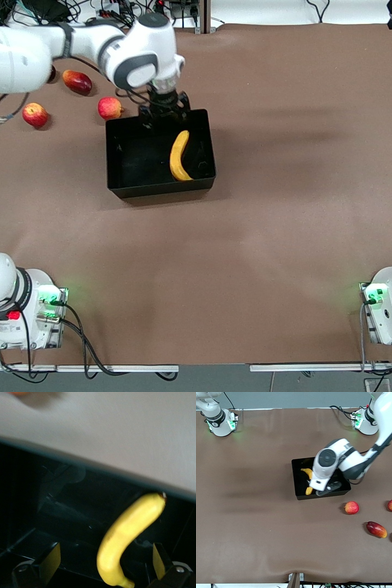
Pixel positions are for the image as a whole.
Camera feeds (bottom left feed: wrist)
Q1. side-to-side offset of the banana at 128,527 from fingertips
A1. Probably 0.027 m right.

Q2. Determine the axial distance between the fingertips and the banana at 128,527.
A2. 0.065 m ahead.

